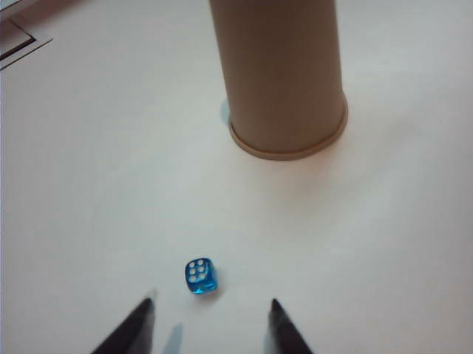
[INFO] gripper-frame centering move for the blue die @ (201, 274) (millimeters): left: 9 and down: 27
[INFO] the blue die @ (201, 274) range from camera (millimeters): 144
